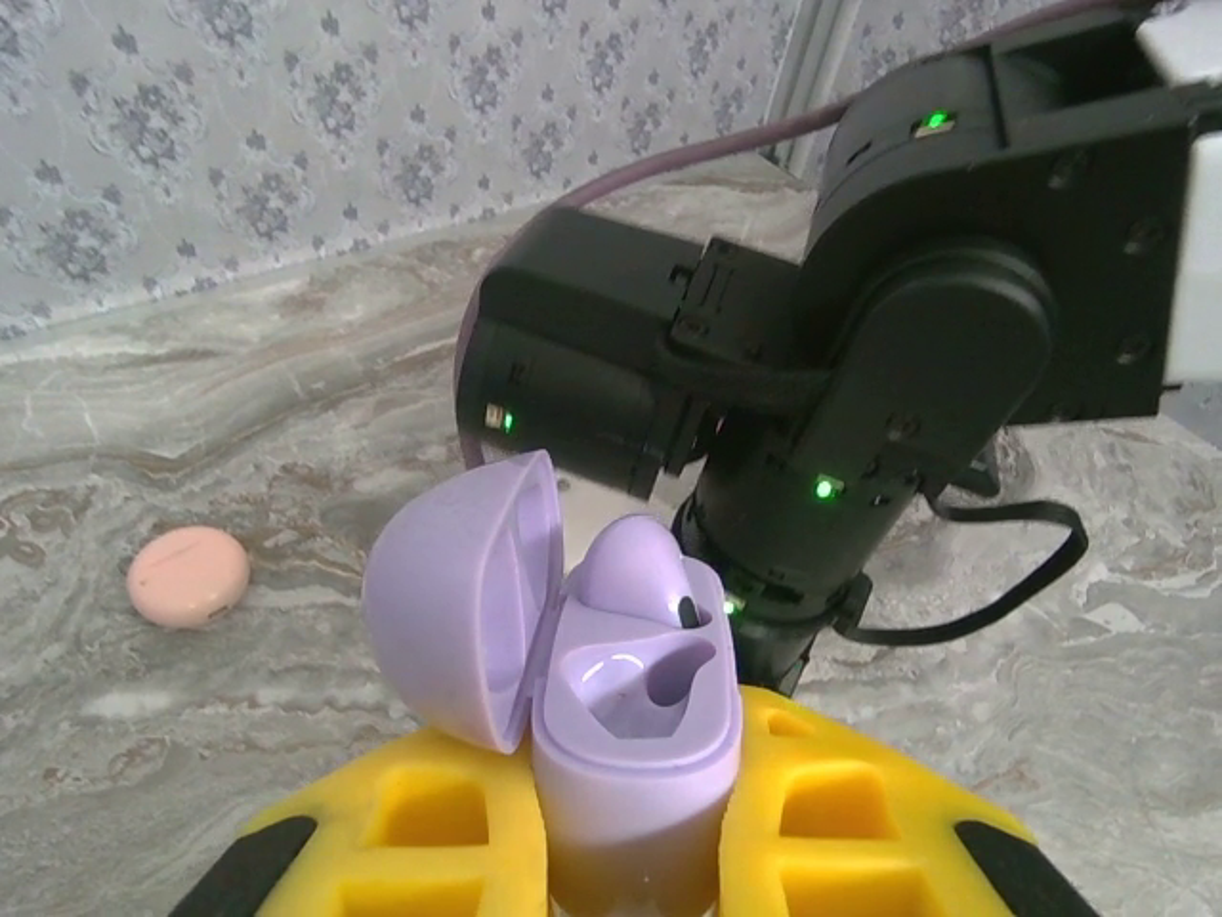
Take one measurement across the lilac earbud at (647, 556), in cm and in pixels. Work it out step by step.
Actual span ~ 1.2 cm
Edge pixels: (634, 616), (656, 521)
Span in the image = sqrt((656 - 634)**2 + (616 - 521)**2) = 98 px
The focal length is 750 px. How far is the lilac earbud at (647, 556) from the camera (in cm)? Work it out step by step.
Depth = focal length * actual span / span in the image = 750 * 1.2 / 98 = 9.2 cm
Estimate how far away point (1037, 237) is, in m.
0.129
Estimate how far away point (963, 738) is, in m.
0.361
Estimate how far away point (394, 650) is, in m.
0.067
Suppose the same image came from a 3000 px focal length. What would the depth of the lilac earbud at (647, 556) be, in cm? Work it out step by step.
Depth = focal length * actual span / span in the image = 3000 * 1.2 / 98 = 36.7 cm
